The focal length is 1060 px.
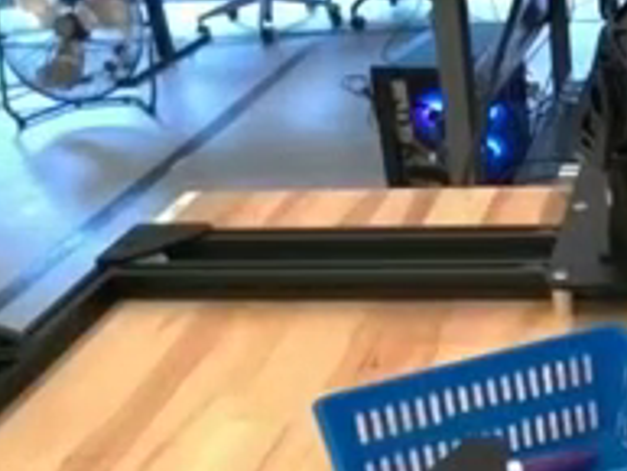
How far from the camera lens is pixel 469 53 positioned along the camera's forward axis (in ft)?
6.730

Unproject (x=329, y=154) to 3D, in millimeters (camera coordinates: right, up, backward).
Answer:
(67, 260, -3512)

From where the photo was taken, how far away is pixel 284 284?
713 mm

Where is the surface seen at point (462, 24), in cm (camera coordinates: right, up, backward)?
(28.7, 39.9, -201.2)

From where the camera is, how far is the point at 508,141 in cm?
255.6

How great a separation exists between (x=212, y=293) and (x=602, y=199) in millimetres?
270

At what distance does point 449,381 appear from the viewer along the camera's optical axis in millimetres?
486

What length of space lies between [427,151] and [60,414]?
2.086 metres

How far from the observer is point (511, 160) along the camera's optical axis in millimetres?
2516

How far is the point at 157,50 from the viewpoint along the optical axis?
15.833ft

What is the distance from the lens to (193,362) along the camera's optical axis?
0.657 m

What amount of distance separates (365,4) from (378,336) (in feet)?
14.840

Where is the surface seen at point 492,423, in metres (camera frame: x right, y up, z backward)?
(0.085, -0.090, -0.492)

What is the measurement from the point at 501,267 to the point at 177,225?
26.4 cm

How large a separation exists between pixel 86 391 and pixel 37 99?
4.185 metres

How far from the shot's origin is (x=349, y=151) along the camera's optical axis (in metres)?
3.519

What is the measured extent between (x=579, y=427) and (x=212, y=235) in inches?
14.34

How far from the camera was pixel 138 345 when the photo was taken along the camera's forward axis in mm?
688
